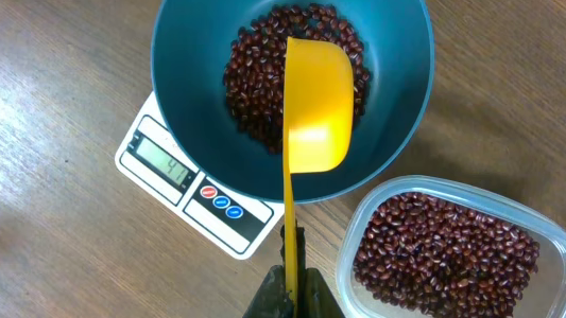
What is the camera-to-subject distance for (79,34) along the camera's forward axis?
327 mm

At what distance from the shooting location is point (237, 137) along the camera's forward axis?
0.875ft

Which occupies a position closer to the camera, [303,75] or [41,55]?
[303,75]

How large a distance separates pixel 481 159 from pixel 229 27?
0.235m

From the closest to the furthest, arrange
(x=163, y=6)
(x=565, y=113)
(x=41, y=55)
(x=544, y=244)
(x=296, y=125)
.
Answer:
1. (x=296, y=125)
2. (x=163, y=6)
3. (x=544, y=244)
4. (x=565, y=113)
5. (x=41, y=55)

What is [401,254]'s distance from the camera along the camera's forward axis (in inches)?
10.60

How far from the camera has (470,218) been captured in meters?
0.263

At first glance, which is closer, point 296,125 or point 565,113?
point 296,125

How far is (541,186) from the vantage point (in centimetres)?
28.3

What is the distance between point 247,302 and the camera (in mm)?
332

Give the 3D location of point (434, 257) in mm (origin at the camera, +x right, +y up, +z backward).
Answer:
(123, -80, -273)

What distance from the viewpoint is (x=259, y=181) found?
0.235 metres

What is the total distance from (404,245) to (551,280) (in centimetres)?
10.4

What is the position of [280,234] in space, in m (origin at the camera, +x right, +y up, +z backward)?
(-0.002, -0.070, -0.318)

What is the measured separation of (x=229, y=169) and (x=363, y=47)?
13.3 centimetres

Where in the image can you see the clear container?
(564, 246)

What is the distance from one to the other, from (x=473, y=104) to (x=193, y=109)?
228 millimetres

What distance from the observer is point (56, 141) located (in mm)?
342
